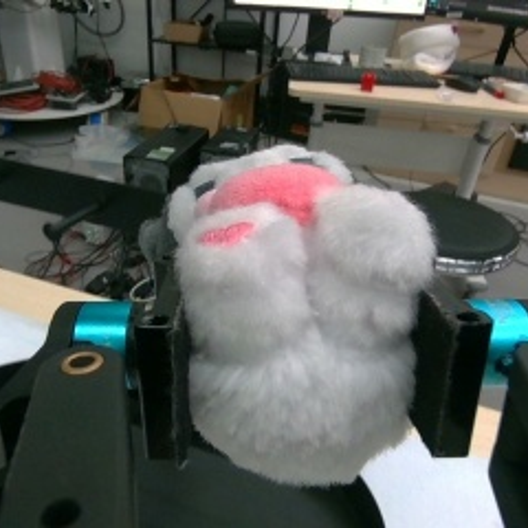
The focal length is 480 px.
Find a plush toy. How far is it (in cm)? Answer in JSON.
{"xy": [306, 251], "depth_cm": 8.7}
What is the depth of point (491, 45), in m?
1.927
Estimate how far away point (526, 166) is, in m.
2.221
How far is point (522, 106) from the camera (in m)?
1.248
